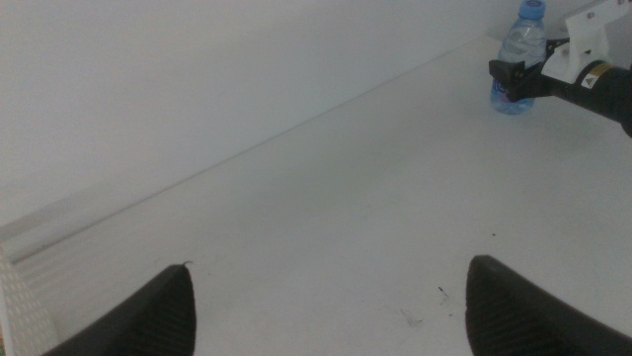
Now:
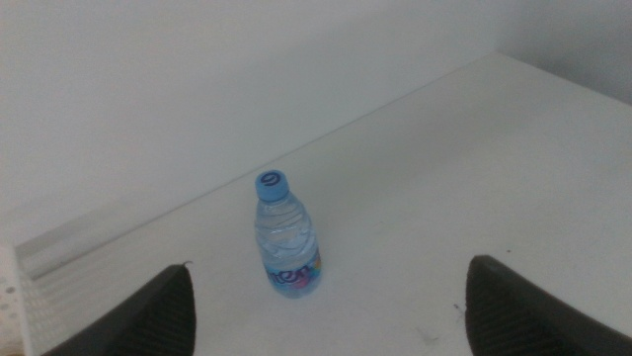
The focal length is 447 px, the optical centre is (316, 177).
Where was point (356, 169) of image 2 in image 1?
[344, 153]
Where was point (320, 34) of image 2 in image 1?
[308, 14]
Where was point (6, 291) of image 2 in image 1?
out of view
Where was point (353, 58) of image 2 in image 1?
[341, 40]
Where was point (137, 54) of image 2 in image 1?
[119, 32]
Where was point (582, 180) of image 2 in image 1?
[567, 165]
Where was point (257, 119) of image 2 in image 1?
[243, 100]
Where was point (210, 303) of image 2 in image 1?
[196, 286]
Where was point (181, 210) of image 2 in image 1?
[165, 193]
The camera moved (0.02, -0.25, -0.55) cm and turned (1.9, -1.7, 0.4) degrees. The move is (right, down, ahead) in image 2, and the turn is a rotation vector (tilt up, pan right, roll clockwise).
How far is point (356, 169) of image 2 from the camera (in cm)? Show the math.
Match in image 1: (344, 153)
Lens distortion: small
Corrected for the turn = (344, 153) rotated by (-1.9, 1.7, -0.4) degrees = (357, 168)
Parallax in x = 357 − 356 = 1 px, too small to triangulate
Estimated depth ≈ 66.0 cm
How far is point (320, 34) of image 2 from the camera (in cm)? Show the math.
Match in image 1: (308, 14)
Lens distortion: small
Corrected for the turn = (308, 14) rotated by (-1.9, 1.7, -0.4) degrees = (320, 31)
Parallax in y = 31 − 34 = -3 px, too small to triangulate
Estimated depth ≈ 64.9 cm
